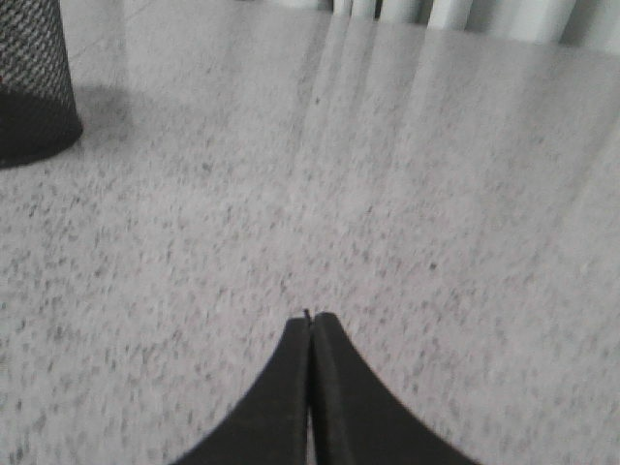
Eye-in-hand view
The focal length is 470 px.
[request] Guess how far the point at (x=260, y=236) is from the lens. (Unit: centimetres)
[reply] 21.3 centimetres
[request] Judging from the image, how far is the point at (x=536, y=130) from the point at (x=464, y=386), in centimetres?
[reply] 25.5 centimetres
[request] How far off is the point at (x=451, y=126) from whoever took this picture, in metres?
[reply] 0.342 metres
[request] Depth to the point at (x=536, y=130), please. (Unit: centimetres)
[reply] 35.5 centimetres
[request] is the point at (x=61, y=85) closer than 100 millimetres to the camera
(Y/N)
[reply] N
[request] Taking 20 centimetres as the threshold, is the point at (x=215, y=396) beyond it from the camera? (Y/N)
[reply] N
